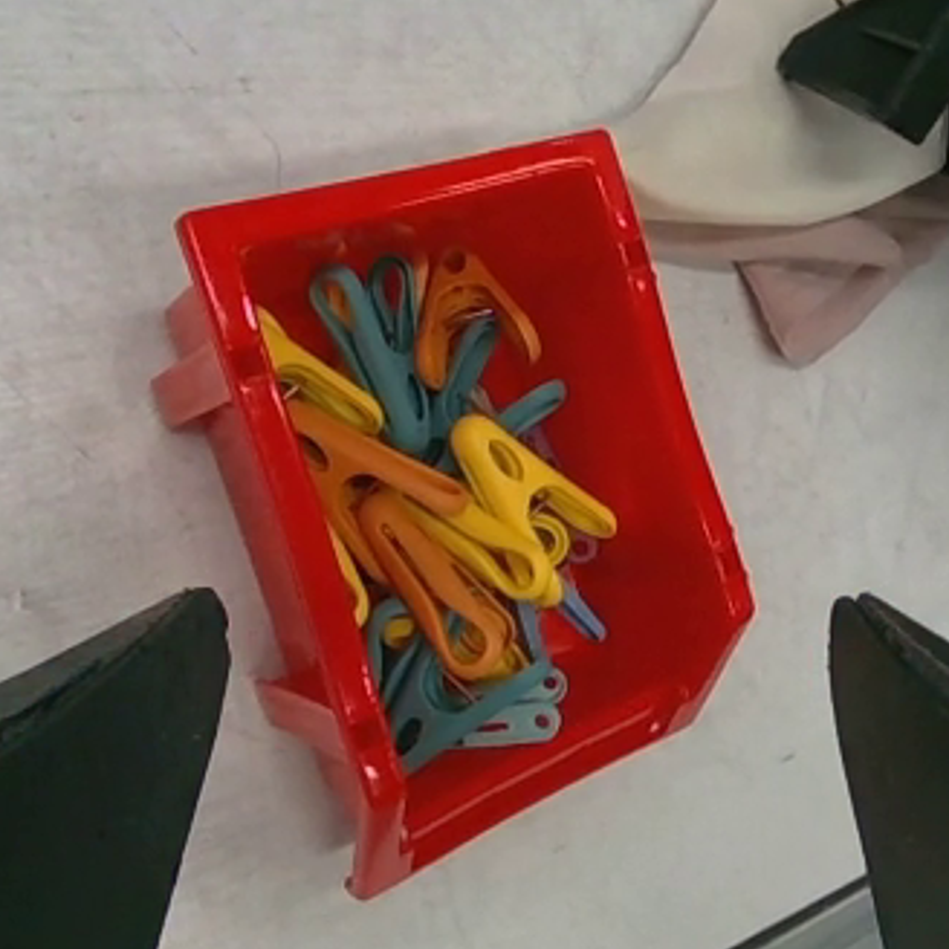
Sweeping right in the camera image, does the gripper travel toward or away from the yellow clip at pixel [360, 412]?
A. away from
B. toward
A
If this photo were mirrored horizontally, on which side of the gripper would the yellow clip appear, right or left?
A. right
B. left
A
